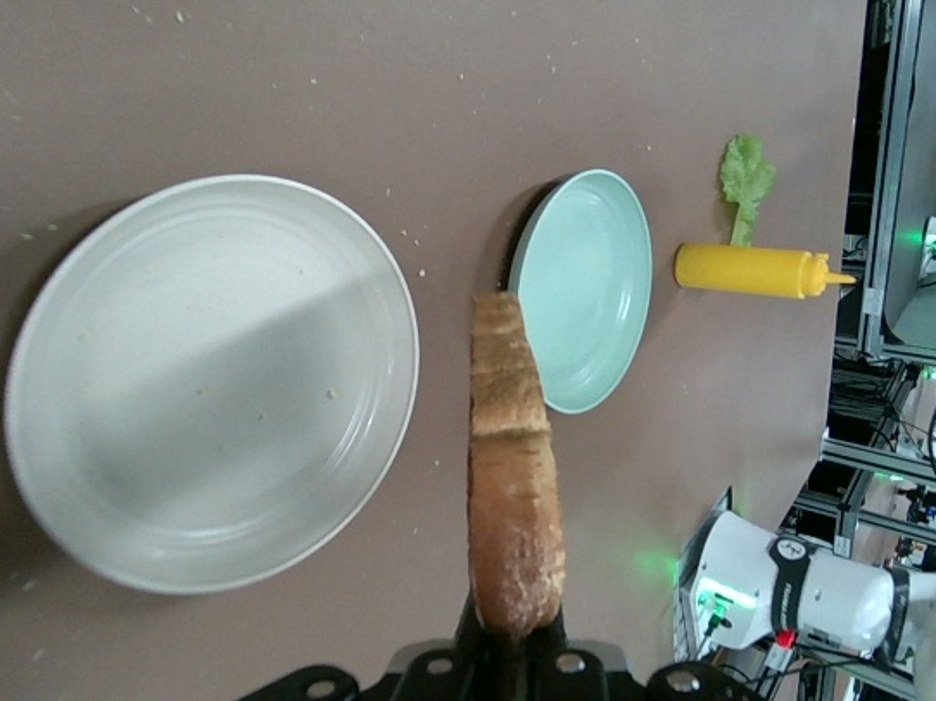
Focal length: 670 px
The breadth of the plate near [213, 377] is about 19.4 centimeters.
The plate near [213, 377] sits 31.8 centimeters from the camera.
